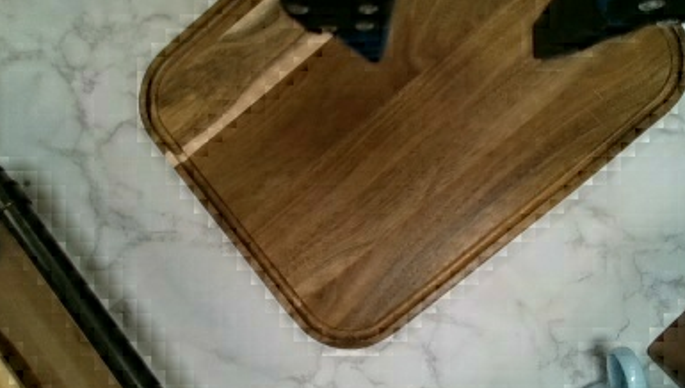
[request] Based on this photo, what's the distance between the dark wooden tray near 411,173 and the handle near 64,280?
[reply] 26.9 cm
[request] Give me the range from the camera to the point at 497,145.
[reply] 44.0 cm
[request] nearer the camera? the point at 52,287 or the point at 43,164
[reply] the point at 52,287
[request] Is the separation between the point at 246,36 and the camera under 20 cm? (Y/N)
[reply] N
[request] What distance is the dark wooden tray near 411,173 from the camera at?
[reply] 44.6 cm
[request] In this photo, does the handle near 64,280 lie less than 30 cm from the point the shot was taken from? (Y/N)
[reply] N
